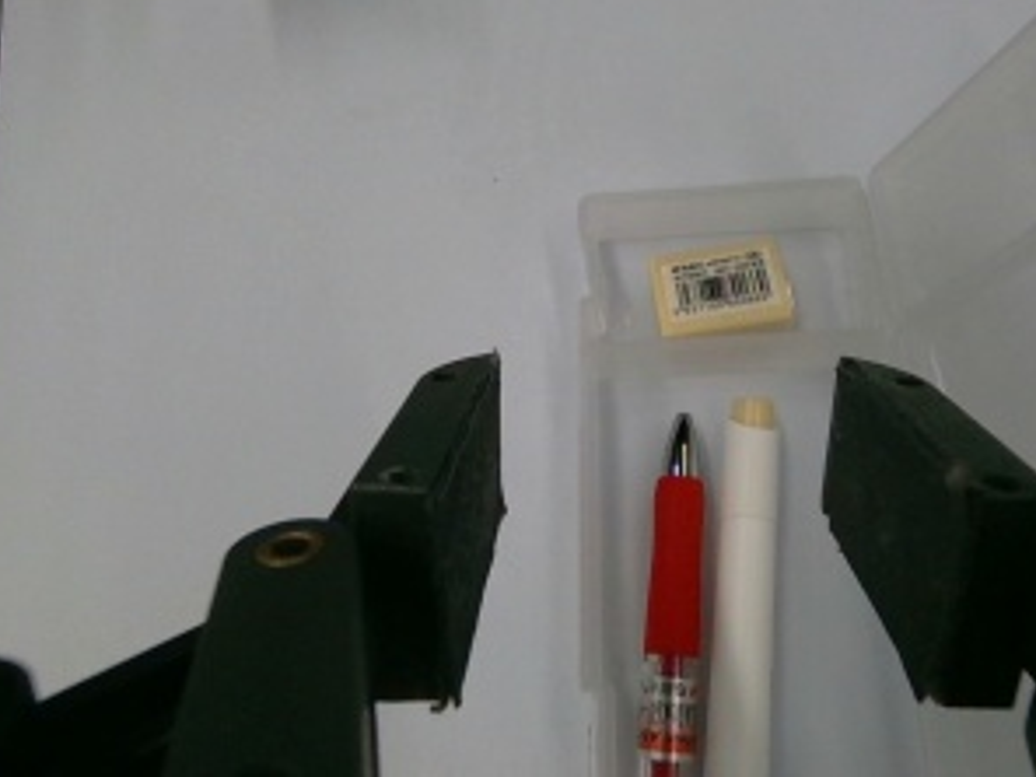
Please tell me the depth of the cream eraser at (722, 288) as seen from the camera.
Answer: Looks like 18.6 cm.
For my lab report, what is the width of the cream eraser at (722, 288)?
Answer: I'd put it at 3.1 cm.
